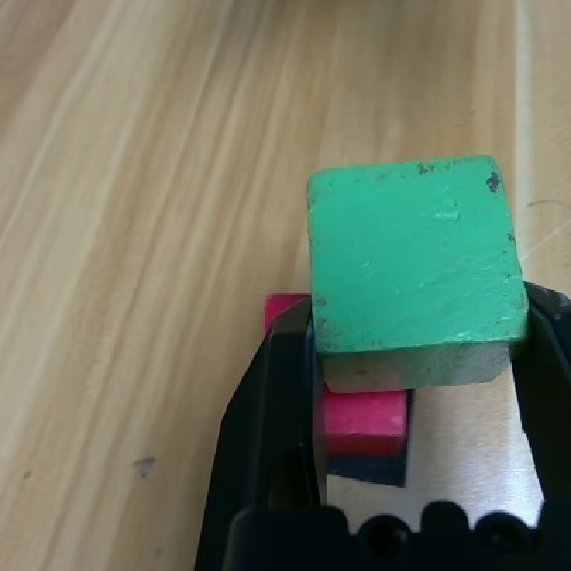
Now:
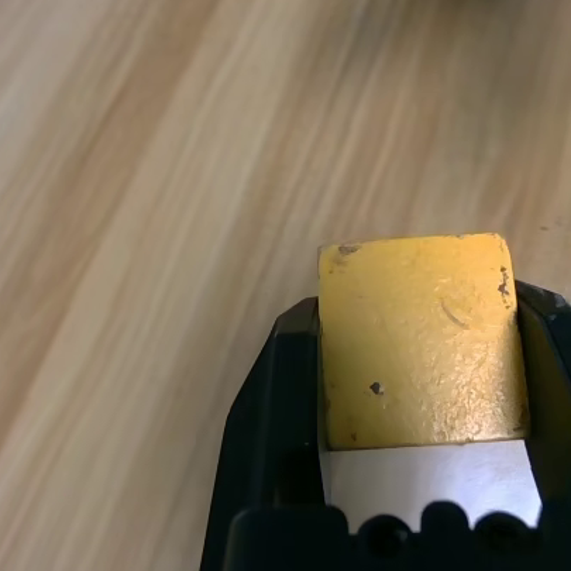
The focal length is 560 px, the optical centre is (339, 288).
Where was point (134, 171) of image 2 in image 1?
out of view
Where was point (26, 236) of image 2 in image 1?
out of view
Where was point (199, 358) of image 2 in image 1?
[52, 425]
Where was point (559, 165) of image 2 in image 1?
[471, 137]
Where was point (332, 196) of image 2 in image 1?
[210, 205]
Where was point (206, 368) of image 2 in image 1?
[61, 436]
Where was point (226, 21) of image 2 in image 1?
[73, 34]
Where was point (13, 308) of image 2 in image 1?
out of view
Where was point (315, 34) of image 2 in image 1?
[177, 36]
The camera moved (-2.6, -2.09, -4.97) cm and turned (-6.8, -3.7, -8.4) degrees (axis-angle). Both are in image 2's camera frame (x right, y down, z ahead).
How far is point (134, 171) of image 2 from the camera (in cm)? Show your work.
Match in image 1: out of view, so can't triangulate
Depth ≈ 27.2 cm
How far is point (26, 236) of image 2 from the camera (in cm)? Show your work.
Match in image 1: out of view, so can't triangulate
Depth ≈ 26.0 cm
